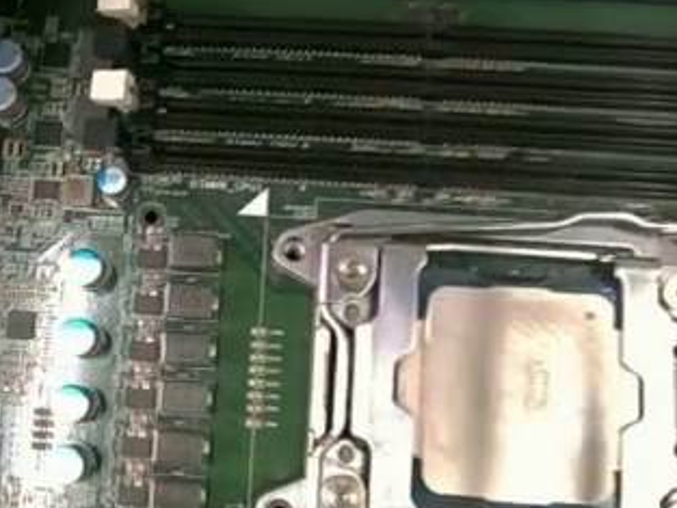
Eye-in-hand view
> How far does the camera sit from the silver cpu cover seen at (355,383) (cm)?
It's roughly 18.0 centimetres from the lens.
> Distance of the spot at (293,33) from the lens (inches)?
The spot at (293,33) sits about 7.7 inches away.
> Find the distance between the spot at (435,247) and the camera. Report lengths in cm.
Depth: 18.7 centimetres.
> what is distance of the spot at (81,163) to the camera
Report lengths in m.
0.188 metres, roughly.
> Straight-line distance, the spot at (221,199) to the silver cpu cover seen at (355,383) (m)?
They're about 0.050 metres apart.
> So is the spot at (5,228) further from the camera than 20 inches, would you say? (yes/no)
no
